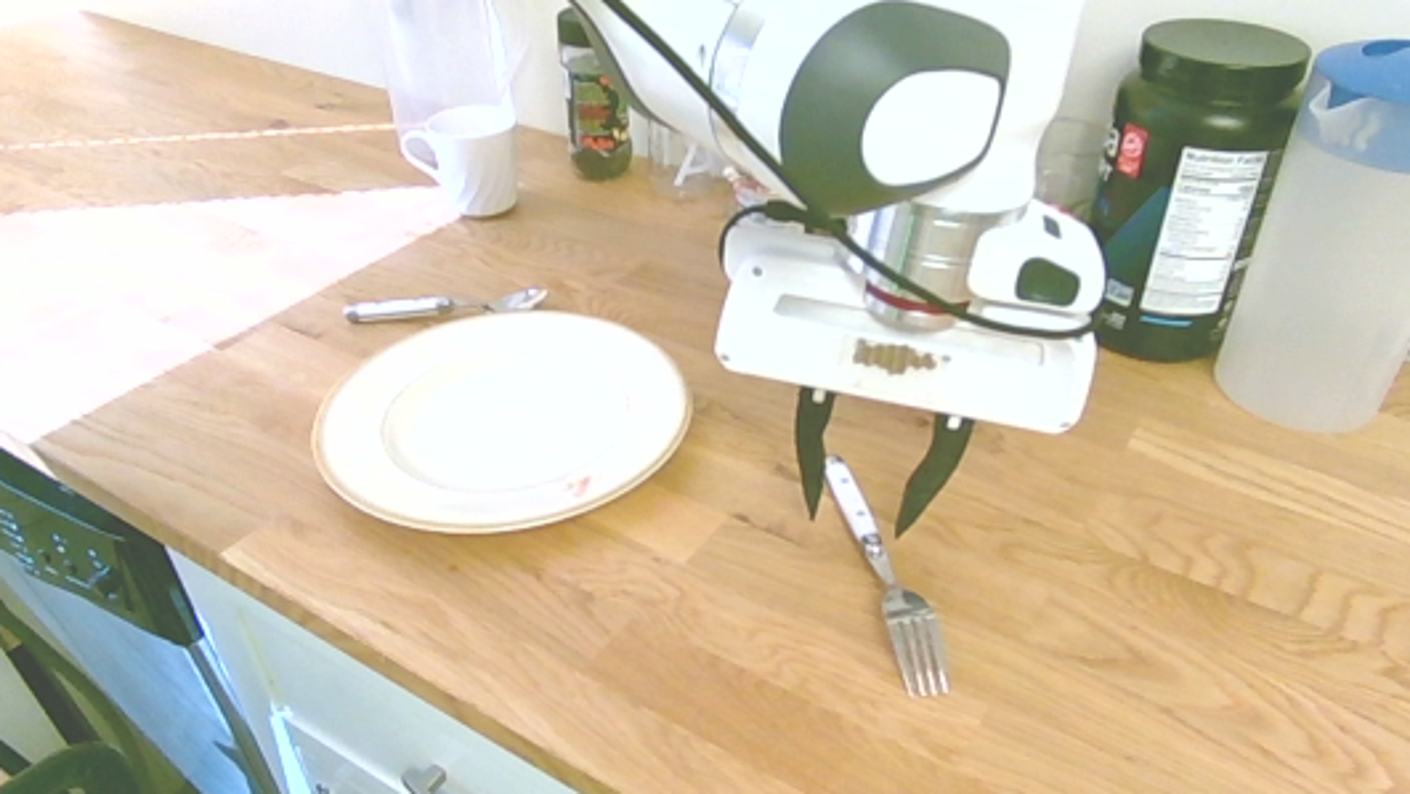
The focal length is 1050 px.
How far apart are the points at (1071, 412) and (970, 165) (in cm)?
17.2
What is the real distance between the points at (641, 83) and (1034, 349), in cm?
23.4
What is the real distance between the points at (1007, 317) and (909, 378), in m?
0.064
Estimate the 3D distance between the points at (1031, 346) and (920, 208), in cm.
10.5
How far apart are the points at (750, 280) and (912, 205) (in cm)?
9.9
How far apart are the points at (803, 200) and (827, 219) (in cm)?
11.7
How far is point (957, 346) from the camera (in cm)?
54.0
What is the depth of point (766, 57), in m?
0.388
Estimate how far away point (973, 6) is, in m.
0.404
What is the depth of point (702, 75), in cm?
41.8
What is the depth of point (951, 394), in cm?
55.3
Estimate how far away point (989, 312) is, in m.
0.513
